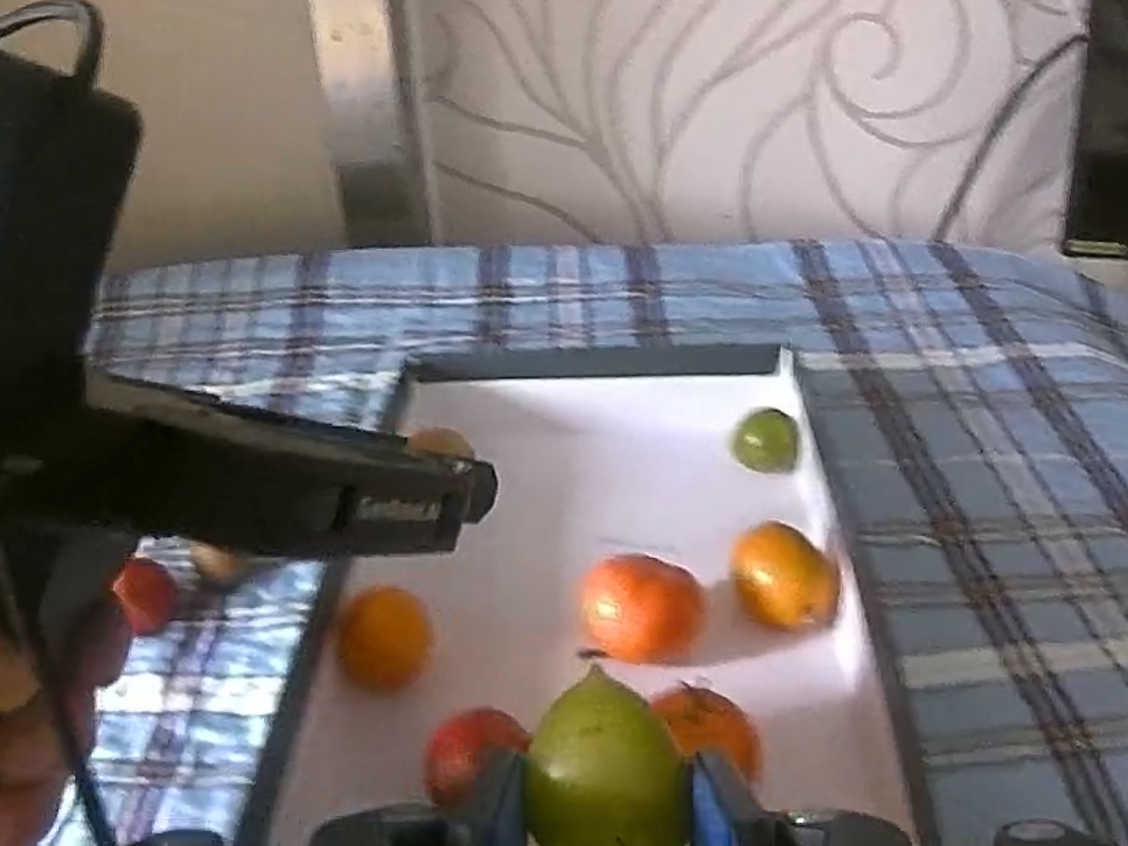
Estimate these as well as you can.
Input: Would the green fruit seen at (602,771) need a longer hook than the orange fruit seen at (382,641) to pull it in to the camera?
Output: no
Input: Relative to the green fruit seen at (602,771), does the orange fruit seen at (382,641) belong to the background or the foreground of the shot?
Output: the background
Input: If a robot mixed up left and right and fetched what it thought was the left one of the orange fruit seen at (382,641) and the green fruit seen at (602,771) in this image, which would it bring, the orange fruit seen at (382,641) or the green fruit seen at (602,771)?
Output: the green fruit
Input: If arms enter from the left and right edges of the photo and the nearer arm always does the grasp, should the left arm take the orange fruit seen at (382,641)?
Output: yes
